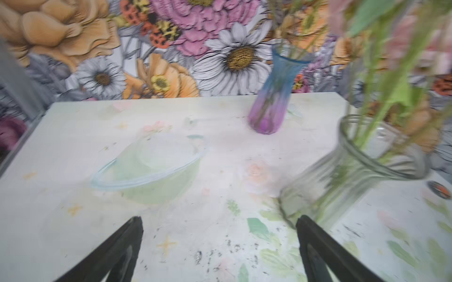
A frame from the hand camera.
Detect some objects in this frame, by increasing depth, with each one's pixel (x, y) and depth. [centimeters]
1. clear glass vase: [326, 190]; 24.7 cm
2. clear plastic bowl: [157, 168]; 37.5 cm
3. pink flower: [199, 21]; 45.8 cm
4. clear glass vase: [267, 114]; 46.1 cm

